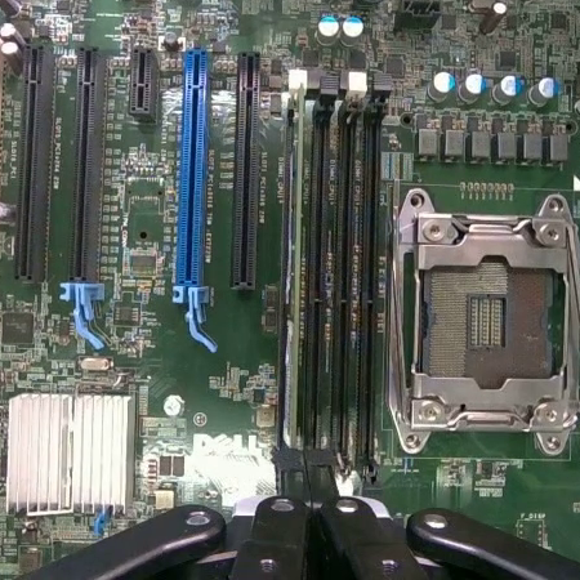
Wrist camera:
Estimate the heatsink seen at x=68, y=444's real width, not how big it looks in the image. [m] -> A grasp on the heatsink seen at x=68, y=444 requires a jaw opening of about 0.046 m.
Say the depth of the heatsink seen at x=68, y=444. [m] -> The z-distance from the camera to the heatsink seen at x=68, y=444 is 0.189 m.
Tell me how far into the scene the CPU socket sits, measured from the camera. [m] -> From where the picture was taken, the CPU socket is about 0.200 m away.
